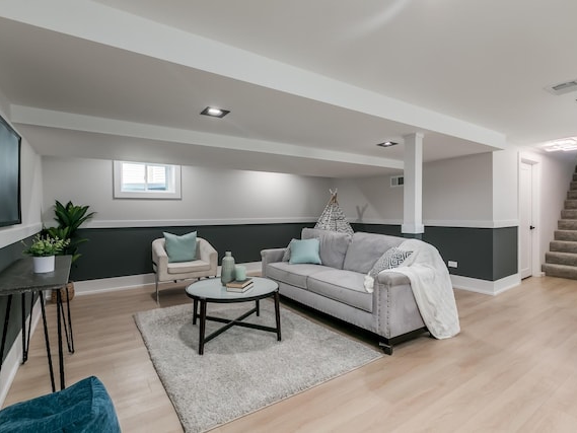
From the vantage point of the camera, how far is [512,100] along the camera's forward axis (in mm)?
3086

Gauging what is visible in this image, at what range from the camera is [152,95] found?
2464mm

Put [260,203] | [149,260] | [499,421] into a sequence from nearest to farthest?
[499,421] < [149,260] < [260,203]

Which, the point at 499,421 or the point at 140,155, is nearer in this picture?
the point at 499,421

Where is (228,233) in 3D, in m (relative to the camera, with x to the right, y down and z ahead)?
(-1.13, 0.32, 6.00)

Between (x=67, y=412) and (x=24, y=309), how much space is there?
6.78 ft

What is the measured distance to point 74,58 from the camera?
71.5 inches

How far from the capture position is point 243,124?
10.8 ft

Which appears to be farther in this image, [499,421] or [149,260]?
[149,260]

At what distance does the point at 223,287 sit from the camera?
311cm

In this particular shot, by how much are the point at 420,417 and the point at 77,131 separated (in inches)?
139

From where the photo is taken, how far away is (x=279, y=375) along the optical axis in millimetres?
2357

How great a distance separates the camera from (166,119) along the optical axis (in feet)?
10.2

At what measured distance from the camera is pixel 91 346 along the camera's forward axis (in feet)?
9.49

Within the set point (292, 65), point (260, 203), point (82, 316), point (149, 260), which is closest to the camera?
point (292, 65)

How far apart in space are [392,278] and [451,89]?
1.71 metres

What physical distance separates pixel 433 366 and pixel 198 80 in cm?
277

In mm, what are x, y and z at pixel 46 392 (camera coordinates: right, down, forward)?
(-1666, 1212, 2161)

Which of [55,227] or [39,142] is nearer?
[39,142]

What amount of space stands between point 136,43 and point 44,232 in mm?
3627

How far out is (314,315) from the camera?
3695mm

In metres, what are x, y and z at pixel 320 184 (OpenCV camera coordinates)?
(0.75, -0.76, 7.46)

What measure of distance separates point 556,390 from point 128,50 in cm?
347
